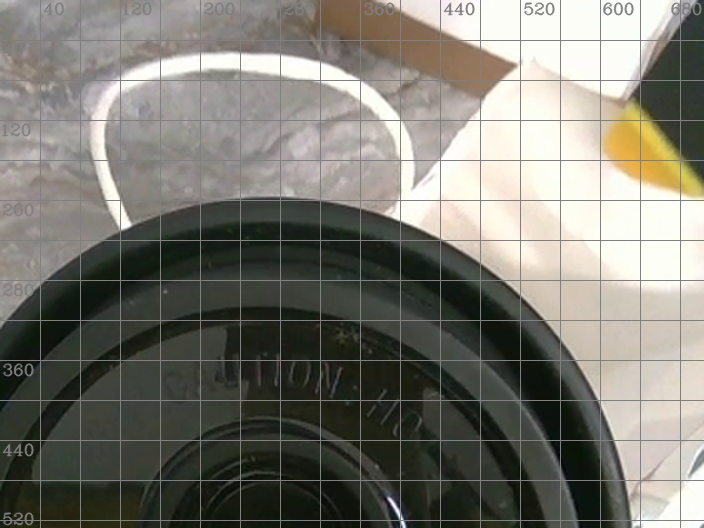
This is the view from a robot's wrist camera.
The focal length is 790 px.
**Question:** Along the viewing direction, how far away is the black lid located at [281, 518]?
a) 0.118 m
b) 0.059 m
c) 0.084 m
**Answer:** c)

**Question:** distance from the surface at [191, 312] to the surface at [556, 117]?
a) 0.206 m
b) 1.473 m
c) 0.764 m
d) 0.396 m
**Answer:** a)

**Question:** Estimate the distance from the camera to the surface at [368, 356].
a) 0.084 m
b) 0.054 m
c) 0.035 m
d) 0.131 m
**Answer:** a)

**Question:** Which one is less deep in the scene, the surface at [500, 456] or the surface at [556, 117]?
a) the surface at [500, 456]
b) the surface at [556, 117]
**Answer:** a)

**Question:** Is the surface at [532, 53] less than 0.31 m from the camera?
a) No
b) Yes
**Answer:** a)

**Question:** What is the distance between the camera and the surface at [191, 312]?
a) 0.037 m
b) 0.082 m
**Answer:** b)

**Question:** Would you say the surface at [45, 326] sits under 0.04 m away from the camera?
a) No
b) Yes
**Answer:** a)

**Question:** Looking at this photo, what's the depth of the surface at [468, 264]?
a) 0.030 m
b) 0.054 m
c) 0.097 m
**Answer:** c)

